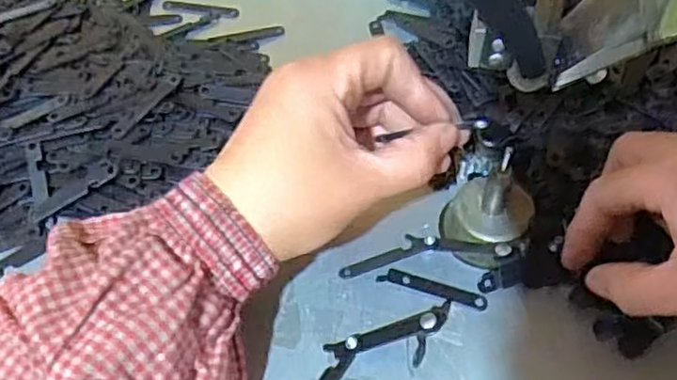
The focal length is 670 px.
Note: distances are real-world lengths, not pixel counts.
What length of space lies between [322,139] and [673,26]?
0.13m

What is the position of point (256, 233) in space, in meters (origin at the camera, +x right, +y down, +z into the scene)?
(-0.033, 0.018, 0.270)

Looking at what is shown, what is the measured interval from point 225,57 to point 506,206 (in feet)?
0.64

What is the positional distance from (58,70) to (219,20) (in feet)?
0.36

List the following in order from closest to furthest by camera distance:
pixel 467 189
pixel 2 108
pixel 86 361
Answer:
pixel 86 361 → pixel 467 189 → pixel 2 108

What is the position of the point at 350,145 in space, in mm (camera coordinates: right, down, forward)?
(5, -19, 282)

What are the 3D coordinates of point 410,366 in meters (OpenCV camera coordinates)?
(0.033, 0.081, 0.308)

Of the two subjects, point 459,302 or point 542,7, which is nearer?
point 542,7

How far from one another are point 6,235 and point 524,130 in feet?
0.92

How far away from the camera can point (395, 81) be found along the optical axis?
0.29 meters

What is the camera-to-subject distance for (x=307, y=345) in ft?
1.03

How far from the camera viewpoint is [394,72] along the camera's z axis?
287 millimetres

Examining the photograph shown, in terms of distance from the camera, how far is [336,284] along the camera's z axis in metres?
0.33

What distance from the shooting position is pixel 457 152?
0.38 meters

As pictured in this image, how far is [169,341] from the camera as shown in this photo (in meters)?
0.24

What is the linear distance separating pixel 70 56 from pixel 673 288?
350 mm

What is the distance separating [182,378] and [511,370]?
14.9 centimetres

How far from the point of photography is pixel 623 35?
0.741 feet

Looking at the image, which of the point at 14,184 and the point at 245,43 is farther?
the point at 245,43

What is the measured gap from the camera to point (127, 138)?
37.1 cm

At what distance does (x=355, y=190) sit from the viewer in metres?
0.28

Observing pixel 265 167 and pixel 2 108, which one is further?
pixel 2 108

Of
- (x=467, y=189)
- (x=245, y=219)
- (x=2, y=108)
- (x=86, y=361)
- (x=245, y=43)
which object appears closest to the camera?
(x=86, y=361)
